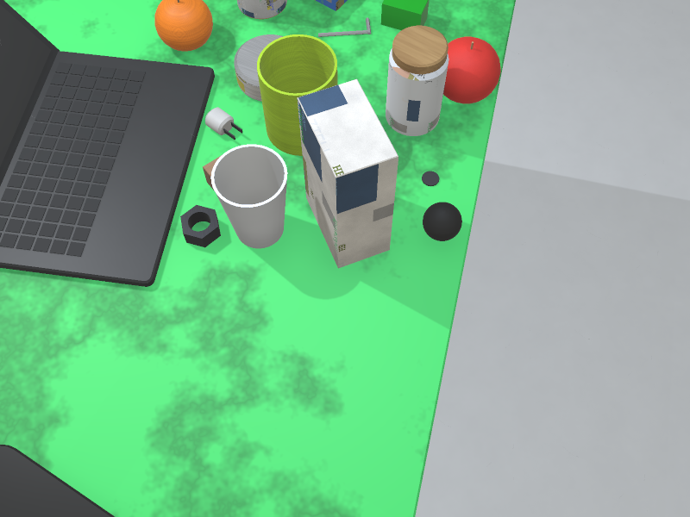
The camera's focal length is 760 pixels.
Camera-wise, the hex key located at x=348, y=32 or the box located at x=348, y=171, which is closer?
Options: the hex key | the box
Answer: the box
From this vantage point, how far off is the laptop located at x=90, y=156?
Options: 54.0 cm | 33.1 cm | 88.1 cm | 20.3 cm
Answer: 88.1 cm
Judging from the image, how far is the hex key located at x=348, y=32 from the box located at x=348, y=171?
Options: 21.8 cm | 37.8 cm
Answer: 37.8 cm
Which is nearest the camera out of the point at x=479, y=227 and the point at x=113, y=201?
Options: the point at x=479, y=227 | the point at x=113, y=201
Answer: the point at x=113, y=201
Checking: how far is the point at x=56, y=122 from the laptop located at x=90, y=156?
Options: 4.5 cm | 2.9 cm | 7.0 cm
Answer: 7.0 cm
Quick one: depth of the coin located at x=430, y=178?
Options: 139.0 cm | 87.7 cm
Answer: 87.7 cm
